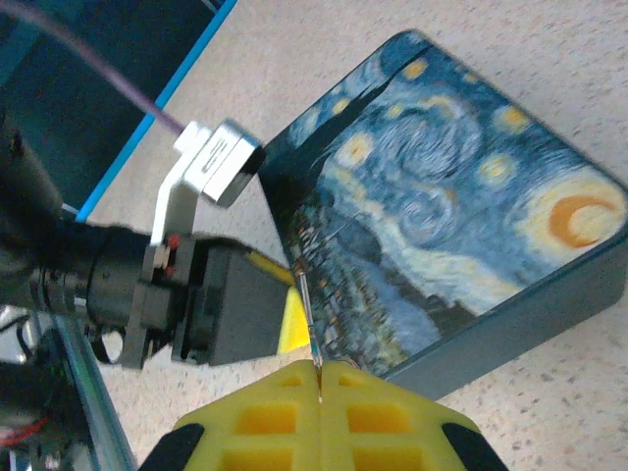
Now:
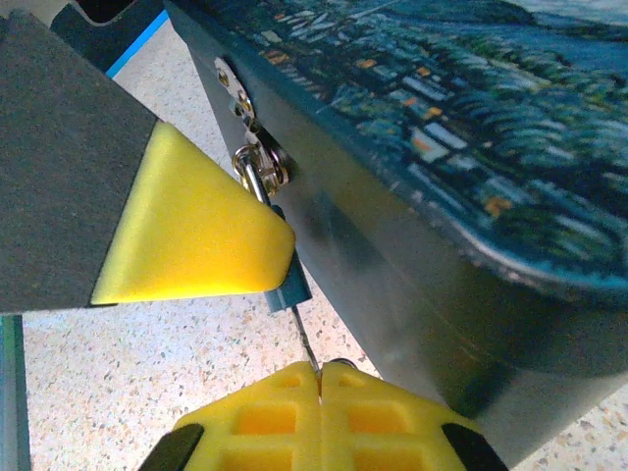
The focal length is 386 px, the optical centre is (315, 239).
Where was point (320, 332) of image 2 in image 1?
hidden
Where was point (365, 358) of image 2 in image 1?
hidden
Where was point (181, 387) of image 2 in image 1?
[237, 376]
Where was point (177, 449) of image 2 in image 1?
on the gripper
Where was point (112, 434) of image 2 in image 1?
hidden
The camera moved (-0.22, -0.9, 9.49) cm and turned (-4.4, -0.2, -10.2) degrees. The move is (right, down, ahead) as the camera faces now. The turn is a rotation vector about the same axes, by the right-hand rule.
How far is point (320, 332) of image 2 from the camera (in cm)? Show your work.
Same point in image 1: hidden, so can't triangulate
Depth ~ 17.5 cm
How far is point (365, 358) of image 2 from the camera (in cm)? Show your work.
Same point in image 1: hidden, so can't triangulate
Depth ~ 15.9 cm
